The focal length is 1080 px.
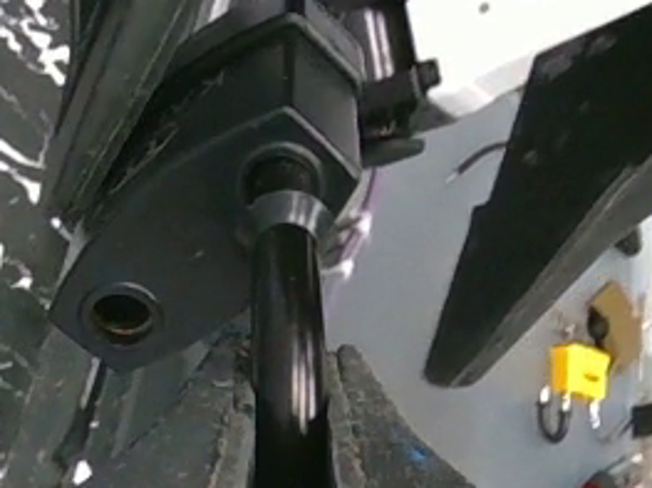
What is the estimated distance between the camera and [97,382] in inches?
20.44

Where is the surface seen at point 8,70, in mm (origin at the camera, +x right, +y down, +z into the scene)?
(-156, -85, 521)

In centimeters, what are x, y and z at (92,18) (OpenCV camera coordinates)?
(-3.7, -3.6, 16.9)

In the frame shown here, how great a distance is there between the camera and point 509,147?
218mm

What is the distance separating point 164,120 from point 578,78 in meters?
0.086

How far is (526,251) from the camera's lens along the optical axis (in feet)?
0.653

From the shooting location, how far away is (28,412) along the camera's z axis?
1.586ft

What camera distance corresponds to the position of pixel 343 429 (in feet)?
0.350

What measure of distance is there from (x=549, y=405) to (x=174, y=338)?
671 millimetres

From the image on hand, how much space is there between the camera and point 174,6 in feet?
0.506

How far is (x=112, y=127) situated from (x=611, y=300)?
78.6cm

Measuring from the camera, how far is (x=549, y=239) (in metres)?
0.194

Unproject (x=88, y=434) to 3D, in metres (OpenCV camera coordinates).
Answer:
(-0.113, 0.091, 0.509)

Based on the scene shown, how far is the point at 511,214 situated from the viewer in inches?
8.21

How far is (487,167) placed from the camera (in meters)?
0.839
